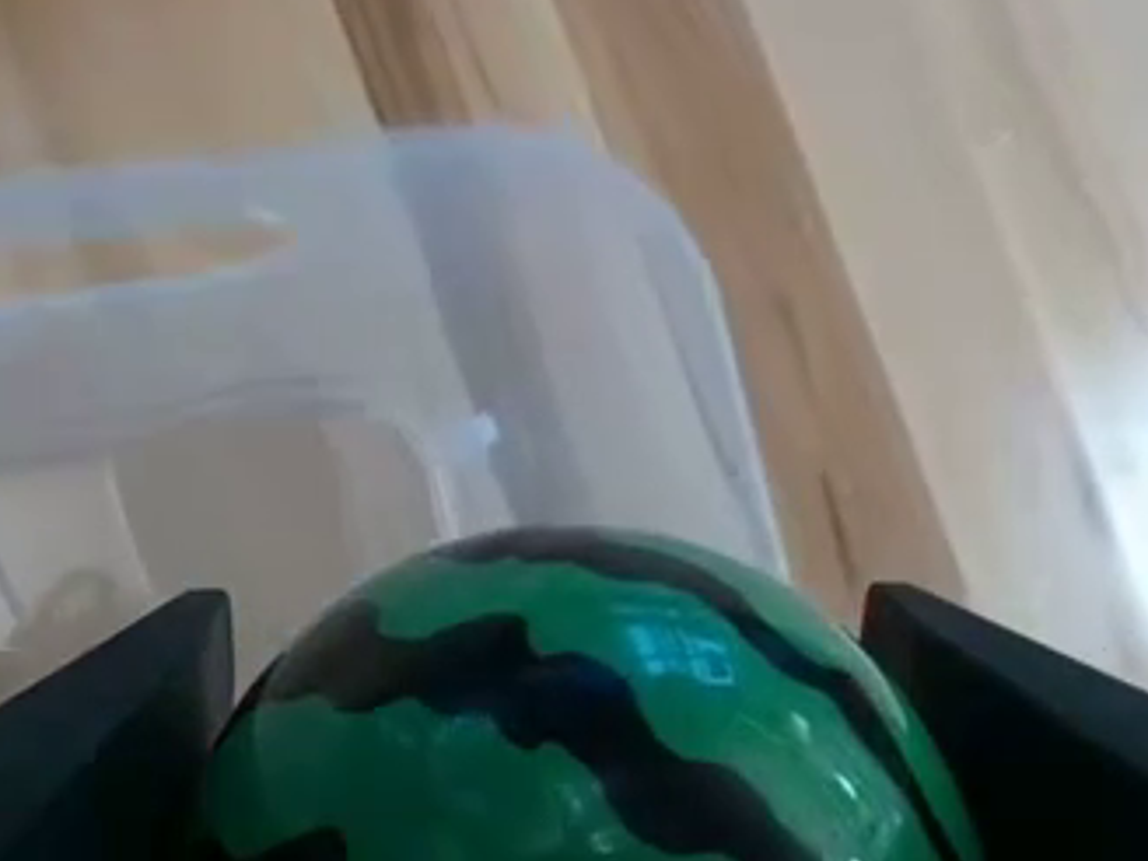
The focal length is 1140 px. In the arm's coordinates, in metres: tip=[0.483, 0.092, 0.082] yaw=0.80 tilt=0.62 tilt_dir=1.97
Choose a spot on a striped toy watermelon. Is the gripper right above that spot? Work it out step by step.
Striped toy watermelon: pixel (589, 775)
Going straight down, the gripper lands at: (561, 642)
Error right in the picture ≈ -0.013 m, ignoring height (the point only appears right of the landing spot because of the viewpoint)
Error up in the picture ≈ -0.010 m
Picture right, in the arm's axes = (cos(yaw), sin(yaw)) = (cos(0.80), sin(0.80)) = (0.697, 0.717)
Picture up, in the arm's axes = (-sin(yaw), cos(yaw)) = (-0.717, 0.697)
Move = error right * picture right + error up * picture up = -0.013 * (0.697, 0.717) + (-0.010) * (-0.717, 0.697) = (-0.002, -0.016) m
Target = tip + move = (0.483, 0.092) + (-0.002, -0.016) = (0.481, 0.076) m
Length of the move = sqrt((-0.002)^2 + (-0.016)^2) = 0.016 m
Lined up (within 0.02 m)? 0.016 < 0.02, so yes
